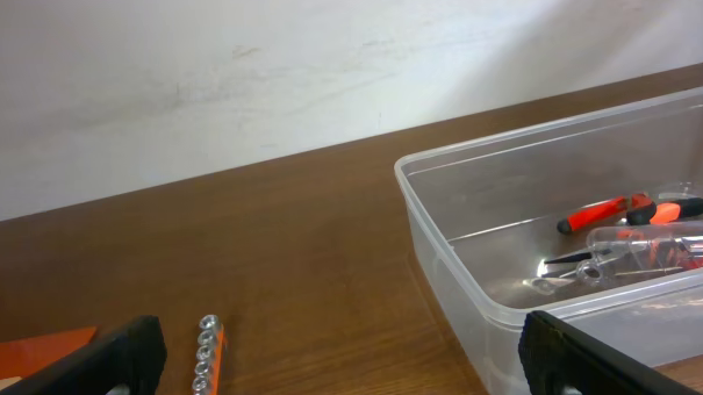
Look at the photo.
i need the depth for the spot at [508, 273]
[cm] 33.0 cm
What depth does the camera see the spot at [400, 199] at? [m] 0.460 m
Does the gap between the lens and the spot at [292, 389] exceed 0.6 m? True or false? False
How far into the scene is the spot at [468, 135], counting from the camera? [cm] 58.0 cm
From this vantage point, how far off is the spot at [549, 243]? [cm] 35.2 cm
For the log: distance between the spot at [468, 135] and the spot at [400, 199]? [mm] 195 mm
